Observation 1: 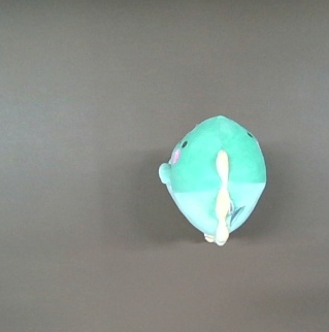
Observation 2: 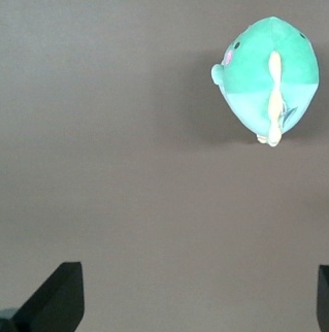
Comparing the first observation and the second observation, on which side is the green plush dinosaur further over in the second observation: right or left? Right
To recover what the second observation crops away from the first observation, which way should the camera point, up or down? Up
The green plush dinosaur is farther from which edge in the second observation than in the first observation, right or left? Left
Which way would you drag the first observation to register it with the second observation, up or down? Up
